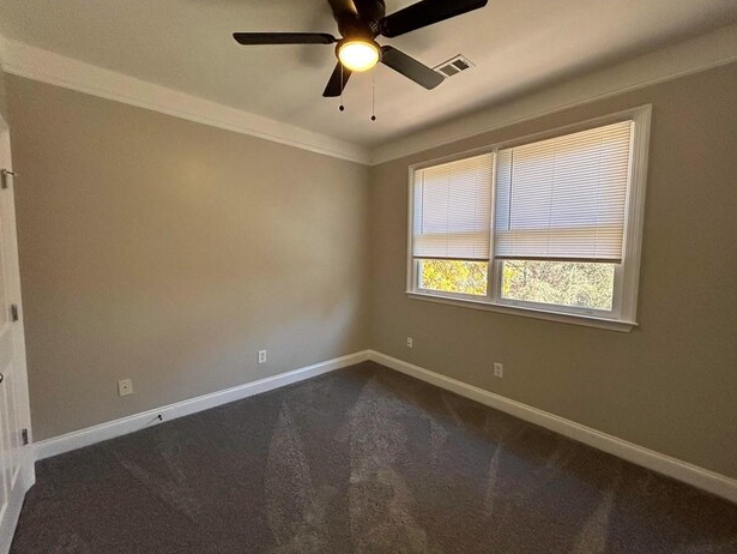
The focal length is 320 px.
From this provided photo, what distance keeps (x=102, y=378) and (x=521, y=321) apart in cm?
324

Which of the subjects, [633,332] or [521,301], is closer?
[633,332]

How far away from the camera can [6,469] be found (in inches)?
62.0

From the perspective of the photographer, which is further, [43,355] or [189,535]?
[43,355]

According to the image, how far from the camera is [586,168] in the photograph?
2318 millimetres

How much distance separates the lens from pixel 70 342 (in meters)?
2.21

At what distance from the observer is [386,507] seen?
1.77 m

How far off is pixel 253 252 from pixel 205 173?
2.54ft

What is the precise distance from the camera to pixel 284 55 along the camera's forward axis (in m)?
2.03

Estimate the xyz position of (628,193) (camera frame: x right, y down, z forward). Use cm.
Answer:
(171, -55, 213)

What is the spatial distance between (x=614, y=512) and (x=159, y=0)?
3551 mm

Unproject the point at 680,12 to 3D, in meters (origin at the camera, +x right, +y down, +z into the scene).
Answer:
(1.61, -1.36, 1.66)

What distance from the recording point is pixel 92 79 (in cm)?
218

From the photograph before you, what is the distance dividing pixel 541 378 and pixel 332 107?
2838 mm

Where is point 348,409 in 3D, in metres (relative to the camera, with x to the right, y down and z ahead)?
(-0.18, 1.16, 2.84)

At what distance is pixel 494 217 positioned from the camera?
2840 millimetres

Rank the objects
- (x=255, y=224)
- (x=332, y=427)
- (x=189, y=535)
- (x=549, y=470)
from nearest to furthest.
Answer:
1. (x=189, y=535)
2. (x=549, y=470)
3. (x=332, y=427)
4. (x=255, y=224)

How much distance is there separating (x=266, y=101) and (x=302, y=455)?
2735 mm

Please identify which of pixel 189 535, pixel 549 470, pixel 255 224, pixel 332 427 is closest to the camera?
pixel 189 535

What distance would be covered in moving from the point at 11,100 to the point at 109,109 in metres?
0.48

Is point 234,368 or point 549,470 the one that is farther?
point 234,368

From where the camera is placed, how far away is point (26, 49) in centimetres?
196

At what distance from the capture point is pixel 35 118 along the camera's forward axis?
2.03m
